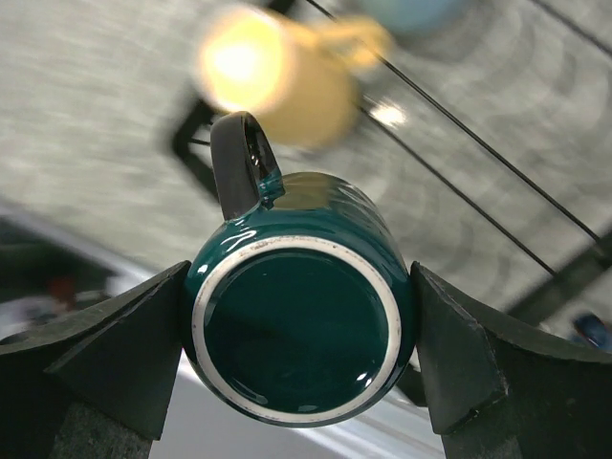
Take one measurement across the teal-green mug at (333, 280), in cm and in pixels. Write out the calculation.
Real span ≈ 7.0 cm
Edges: (196, 258), (412, 294)
Span in the image = √((412 - 196)² + (294 - 258)²) = 219 px
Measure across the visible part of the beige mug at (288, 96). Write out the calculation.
Real span ≈ 7.5 cm
Edges: (284, 143), (296, 22)
Span in the image = √((296 - 284)² + (143 - 22)²) = 122 px
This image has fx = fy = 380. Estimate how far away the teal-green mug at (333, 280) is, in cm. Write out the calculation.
Depth = focal length · real span / span in the image = 380 · 7.0 / 219 = 12.1 cm
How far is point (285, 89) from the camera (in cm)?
20.7
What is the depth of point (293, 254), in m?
0.113
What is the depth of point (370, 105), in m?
0.310
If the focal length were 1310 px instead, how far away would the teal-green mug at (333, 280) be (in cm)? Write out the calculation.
Depth = focal length · real span / span in the image = 1310 · 7.0 / 219 = 41.9 cm
